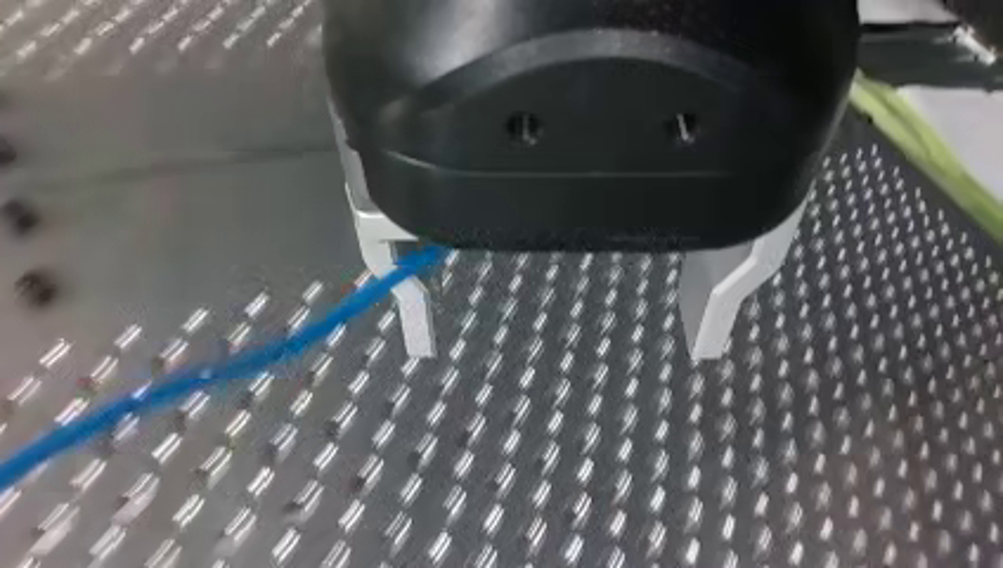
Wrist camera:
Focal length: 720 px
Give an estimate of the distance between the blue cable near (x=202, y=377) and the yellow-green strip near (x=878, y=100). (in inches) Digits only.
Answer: 19.6
